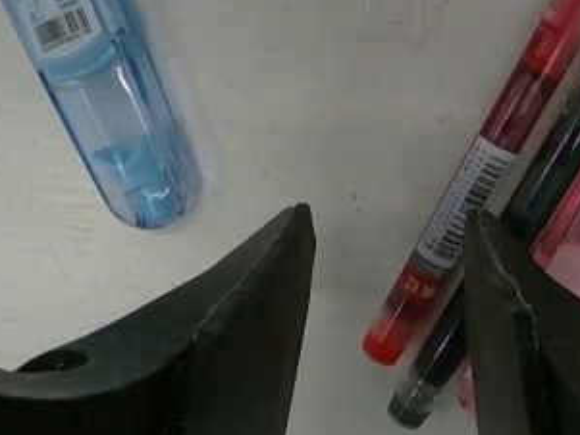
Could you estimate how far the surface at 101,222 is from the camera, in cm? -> 19.8
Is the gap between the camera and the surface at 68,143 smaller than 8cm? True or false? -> False.
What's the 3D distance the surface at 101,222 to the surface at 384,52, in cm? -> 8.4
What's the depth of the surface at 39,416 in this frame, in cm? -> 4.9
